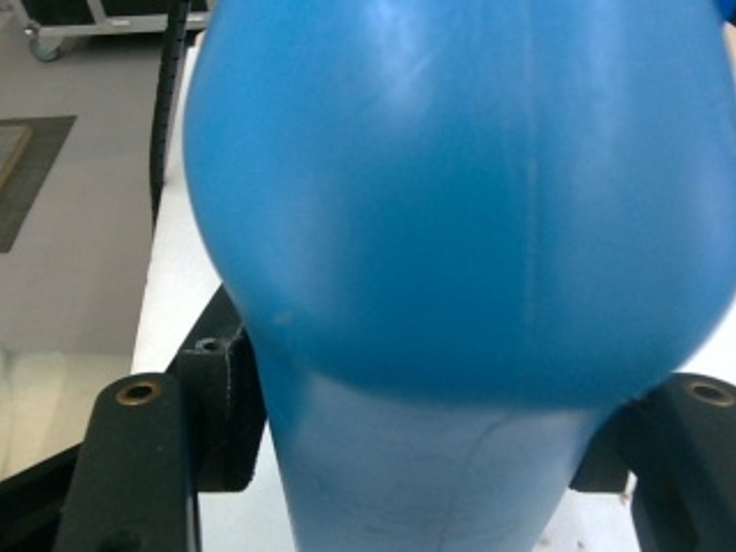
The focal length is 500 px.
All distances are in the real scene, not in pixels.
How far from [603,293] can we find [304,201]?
0.093 ft

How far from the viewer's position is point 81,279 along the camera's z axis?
3.618 feet

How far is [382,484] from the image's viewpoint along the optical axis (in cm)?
6.4

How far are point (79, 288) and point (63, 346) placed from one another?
0.150 metres

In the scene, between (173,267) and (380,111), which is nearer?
(380,111)

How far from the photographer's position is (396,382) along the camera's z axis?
49 mm

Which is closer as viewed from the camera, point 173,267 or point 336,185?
point 336,185

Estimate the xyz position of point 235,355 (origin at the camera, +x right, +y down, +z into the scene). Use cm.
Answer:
(-2.1, 1.2, 7.7)

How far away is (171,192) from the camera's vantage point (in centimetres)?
34.3

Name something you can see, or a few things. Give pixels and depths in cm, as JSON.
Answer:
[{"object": "bottle", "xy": [468, 196], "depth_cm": 4.3}]

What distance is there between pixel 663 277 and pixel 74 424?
0.426m

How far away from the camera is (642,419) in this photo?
0.072 m

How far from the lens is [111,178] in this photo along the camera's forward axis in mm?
1324

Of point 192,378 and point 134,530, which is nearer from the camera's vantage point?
point 134,530

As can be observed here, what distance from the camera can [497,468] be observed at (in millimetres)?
61

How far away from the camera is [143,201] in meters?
1.267

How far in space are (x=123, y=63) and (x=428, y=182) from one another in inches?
80.25

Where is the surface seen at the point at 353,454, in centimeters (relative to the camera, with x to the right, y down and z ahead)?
(-0.2, 2.2, 6.0)
